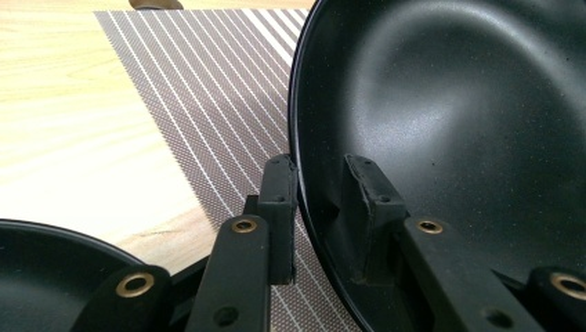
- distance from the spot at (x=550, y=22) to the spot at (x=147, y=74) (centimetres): 27.1
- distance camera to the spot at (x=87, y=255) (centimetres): 12.1
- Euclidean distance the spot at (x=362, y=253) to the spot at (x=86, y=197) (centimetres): 16.1
